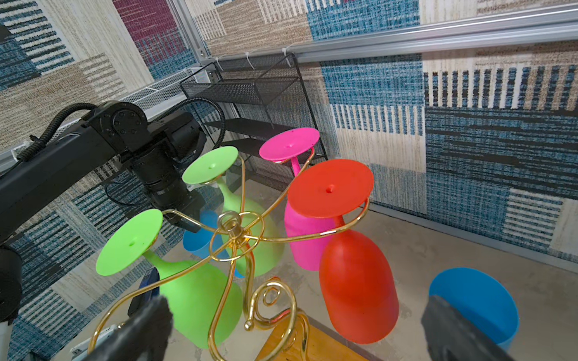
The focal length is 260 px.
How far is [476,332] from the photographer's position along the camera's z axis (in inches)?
2.98

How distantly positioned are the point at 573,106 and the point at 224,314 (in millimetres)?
531

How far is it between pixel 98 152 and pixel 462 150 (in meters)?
0.60

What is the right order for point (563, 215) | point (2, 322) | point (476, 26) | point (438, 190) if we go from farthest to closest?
point (438, 190) → point (563, 215) → point (2, 322) → point (476, 26)

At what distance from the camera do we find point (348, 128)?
2.035ft

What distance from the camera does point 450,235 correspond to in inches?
21.58

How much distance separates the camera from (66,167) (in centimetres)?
35.7

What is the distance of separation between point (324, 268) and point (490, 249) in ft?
1.37

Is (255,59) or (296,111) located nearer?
(255,59)

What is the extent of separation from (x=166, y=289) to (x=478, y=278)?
0.37 metres

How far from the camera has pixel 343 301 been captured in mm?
259

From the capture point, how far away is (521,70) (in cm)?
34.9

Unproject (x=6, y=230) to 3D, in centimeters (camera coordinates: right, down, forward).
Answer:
(-33.9, 5.5, 33.0)

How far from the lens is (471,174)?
48.7 cm

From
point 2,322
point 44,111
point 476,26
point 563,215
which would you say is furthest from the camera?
point 44,111

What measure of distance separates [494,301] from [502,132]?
0.25 m

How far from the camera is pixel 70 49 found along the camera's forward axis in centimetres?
60.5

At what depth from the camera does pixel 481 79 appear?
387mm

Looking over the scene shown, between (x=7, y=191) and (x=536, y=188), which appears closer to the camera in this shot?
(x=7, y=191)

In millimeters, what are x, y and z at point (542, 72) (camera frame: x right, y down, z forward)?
(345, -138, 337)

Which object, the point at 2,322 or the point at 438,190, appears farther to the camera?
the point at 438,190

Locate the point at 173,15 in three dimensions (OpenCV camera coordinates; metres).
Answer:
(-0.330, -0.446, 0.739)

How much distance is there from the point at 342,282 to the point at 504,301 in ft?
0.66
